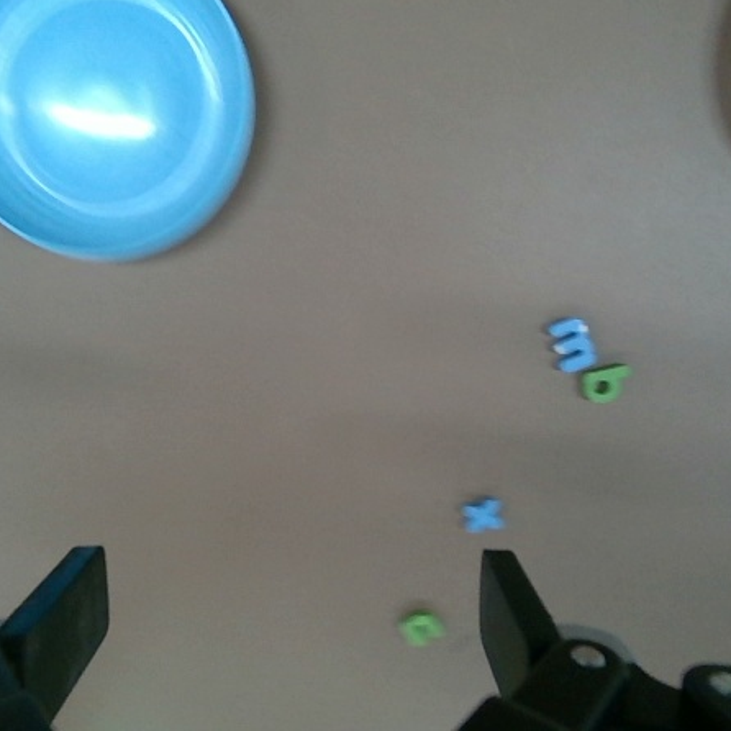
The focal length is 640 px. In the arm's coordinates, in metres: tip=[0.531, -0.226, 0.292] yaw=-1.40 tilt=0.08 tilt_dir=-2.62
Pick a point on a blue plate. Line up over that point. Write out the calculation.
Blue plate: pixel (89, 92)
Spot straight below the gripper: (307, 366)
Gap right in the image ≈ -0.137 m
Gap up in the image ≈ 0.186 m
Image right, in the arm's axes = (cos(yaw), sin(yaw)) = (cos(-1.40), sin(-1.40)) = (0.170, -0.985)
Image up, in the arm's axes = (-sin(yaw), cos(yaw)) = (0.985, 0.170)
Move = gap right * image right + gap up * image up = -0.137 * (0.170, -0.985) + 0.186 * (0.985, 0.170) = (0.160, 0.167) m
Goal = tip + move = (0.531, -0.226) + (0.160, 0.167) = (0.691, -0.059) m
Distance to move = sqrt(0.160^2 + 0.167^2) = 0.231 m
Lined up before moving (within 0.02 m)? 0.231 >= 0.02, so no
